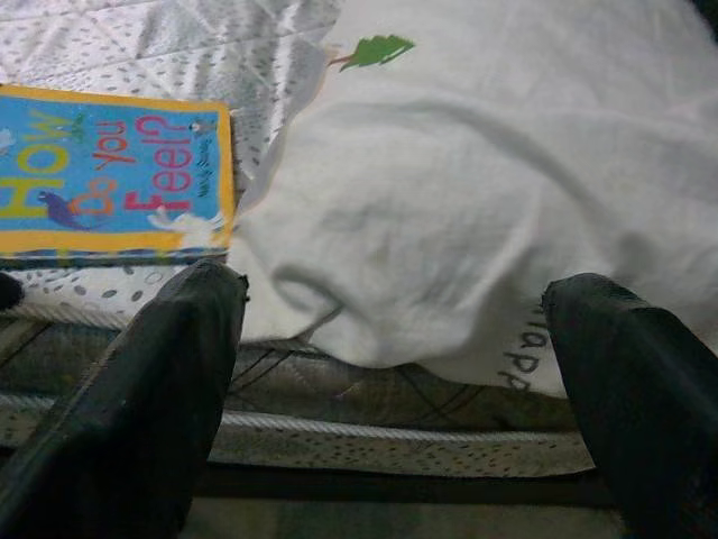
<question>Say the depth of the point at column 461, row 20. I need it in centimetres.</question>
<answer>Somewhere near 28.0 cm.</answer>
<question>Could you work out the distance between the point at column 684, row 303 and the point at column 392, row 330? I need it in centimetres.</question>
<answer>Best guess: 14.4 cm.</answer>
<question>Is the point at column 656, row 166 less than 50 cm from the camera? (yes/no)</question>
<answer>yes</answer>
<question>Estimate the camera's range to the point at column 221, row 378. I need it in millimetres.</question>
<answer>Around 86 mm.</answer>
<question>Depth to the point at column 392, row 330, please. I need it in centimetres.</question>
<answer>It's about 25.3 cm away.</answer>
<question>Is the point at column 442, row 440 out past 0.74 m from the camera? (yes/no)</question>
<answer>no</answer>
